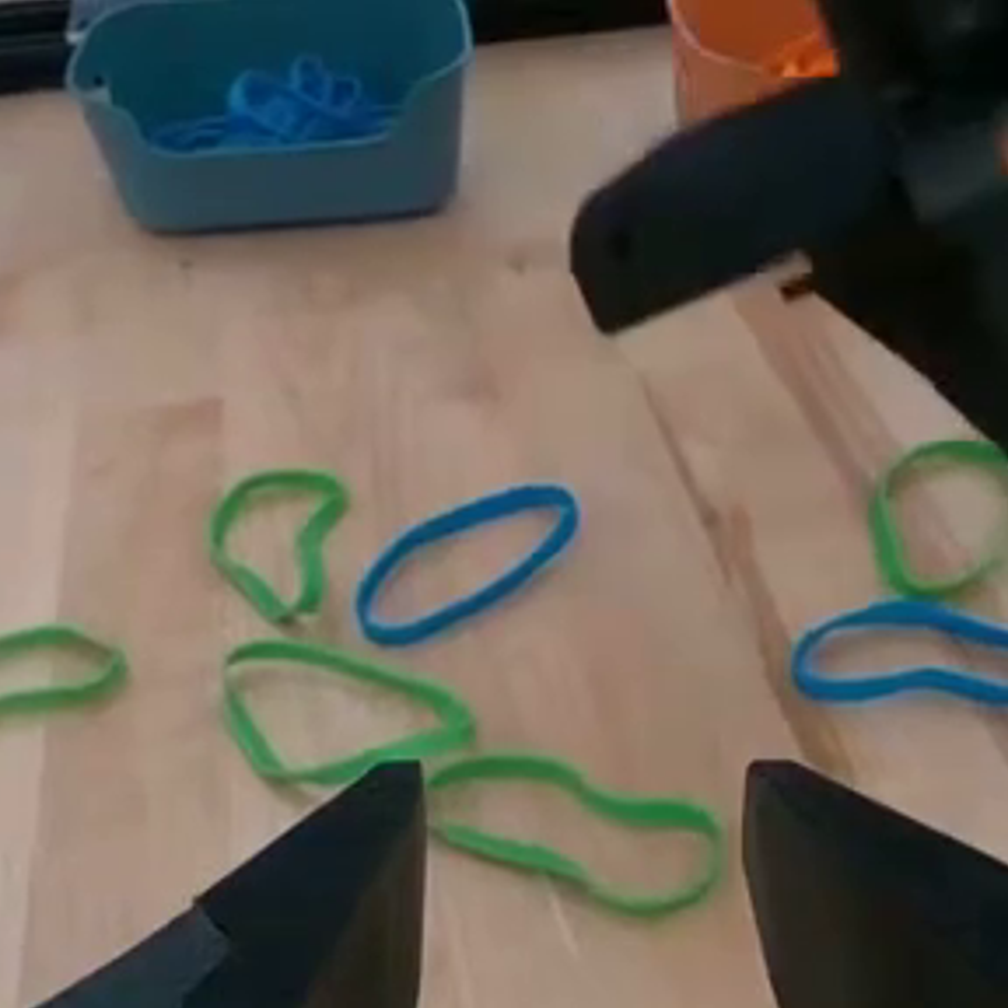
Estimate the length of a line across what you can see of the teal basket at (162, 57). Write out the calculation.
Actual size ~ 14.0 cm
Opposite edges: (88, 123), (458, 96)
Size in pixels = sqrt((458 - 88)**2 + (123 - 96)**2) = 371 px
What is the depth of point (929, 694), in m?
0.290
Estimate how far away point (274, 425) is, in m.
0.375
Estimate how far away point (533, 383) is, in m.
0.385
